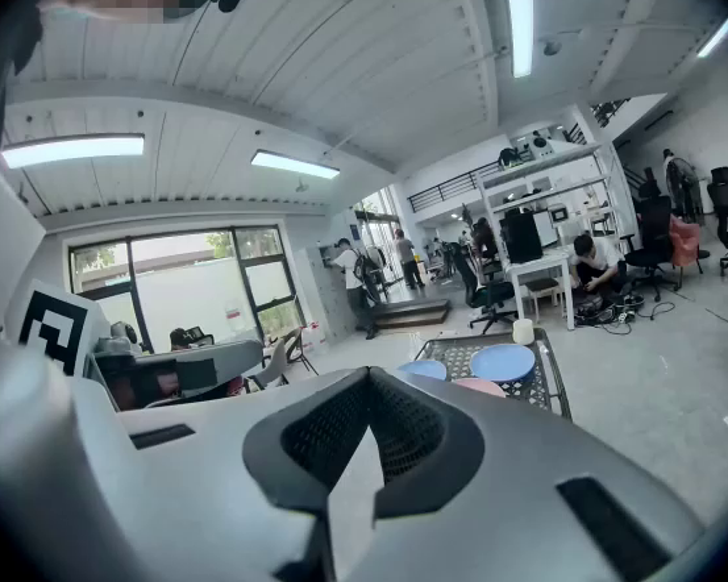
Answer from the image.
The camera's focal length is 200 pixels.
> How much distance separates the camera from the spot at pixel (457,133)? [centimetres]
About 242.6 centimetres from the camera.
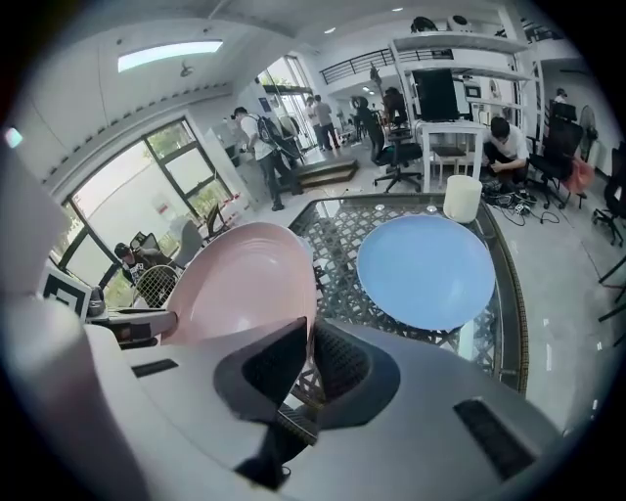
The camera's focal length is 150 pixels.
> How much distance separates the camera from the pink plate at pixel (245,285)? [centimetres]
About 15.7 centimetres from the camera.
